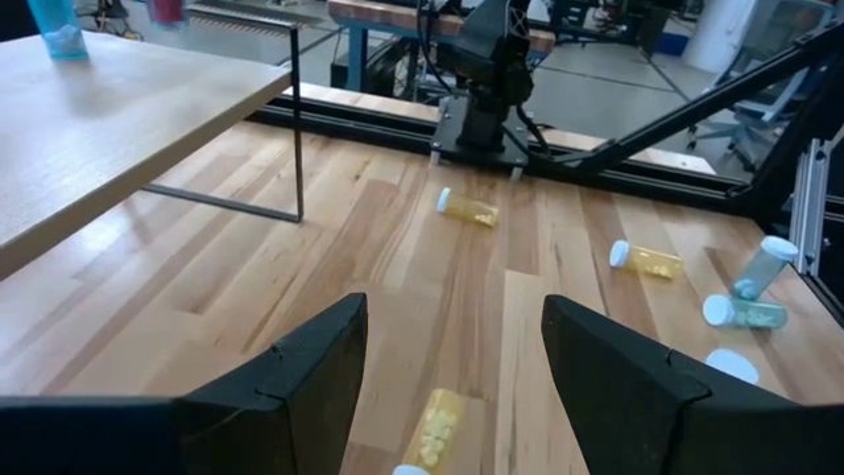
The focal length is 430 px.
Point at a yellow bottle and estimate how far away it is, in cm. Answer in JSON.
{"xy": [435, 425], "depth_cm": 26.7}
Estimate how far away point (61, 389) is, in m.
0.254
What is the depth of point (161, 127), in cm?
23.1
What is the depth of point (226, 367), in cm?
28.1
